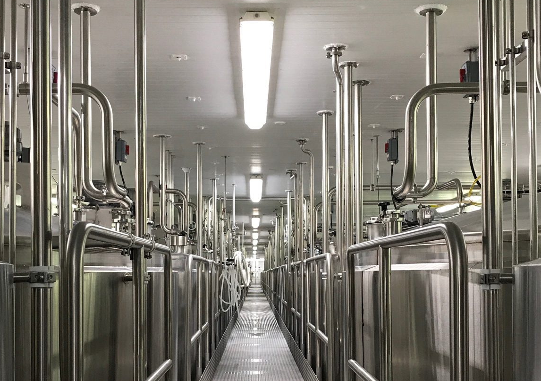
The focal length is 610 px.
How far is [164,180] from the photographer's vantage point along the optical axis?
7.42 meters

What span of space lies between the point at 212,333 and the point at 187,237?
1.49m

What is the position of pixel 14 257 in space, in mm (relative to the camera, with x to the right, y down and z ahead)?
(-805, 211, 1886)

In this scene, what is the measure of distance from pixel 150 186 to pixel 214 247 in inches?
104

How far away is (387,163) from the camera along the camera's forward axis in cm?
979

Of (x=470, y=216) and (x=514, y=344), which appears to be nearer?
(x=514, y=344)

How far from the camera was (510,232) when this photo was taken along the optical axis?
2313 millimetres

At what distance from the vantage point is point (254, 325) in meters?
11.6

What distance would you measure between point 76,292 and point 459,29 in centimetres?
341

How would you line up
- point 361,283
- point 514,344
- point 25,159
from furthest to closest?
point 25,159 > point 361,283 > point 514,344

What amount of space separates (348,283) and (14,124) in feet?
6.30

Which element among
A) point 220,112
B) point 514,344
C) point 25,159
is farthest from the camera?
point 220,112

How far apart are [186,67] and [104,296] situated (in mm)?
3092

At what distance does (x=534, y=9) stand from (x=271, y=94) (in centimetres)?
427

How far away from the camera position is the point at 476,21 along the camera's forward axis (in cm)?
391

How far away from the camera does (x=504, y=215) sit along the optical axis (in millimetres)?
2674

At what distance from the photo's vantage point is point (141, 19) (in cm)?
310

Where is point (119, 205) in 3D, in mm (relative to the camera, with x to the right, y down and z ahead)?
(-870, 84, 3471)

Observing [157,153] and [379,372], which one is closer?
[379,372]

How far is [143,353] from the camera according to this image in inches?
90.6

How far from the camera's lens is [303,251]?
739 cm

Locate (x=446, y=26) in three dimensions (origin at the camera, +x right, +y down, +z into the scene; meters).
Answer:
(1.15, -1.07, 4.04)
